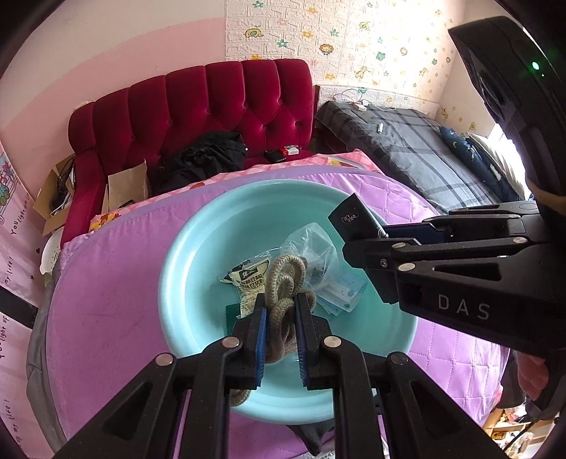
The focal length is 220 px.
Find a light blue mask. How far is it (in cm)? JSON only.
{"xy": [345, 293], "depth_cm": 25.3}
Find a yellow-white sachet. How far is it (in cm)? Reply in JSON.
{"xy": [248, 282], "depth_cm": 26.3}
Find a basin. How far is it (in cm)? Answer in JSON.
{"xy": [198, 247], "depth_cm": 23.8}
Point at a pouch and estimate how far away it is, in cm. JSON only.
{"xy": [352, 217], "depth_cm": 13.3}
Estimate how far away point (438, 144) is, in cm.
112.5
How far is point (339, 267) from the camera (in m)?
0.28
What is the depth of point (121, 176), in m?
0.76
